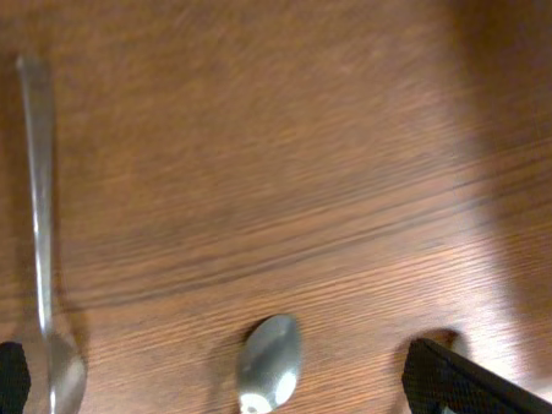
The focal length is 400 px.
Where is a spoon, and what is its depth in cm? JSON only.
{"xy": [271, 357], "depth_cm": 18.5}
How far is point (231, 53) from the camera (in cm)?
17.7
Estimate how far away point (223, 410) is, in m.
0.197
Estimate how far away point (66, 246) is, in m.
0.184
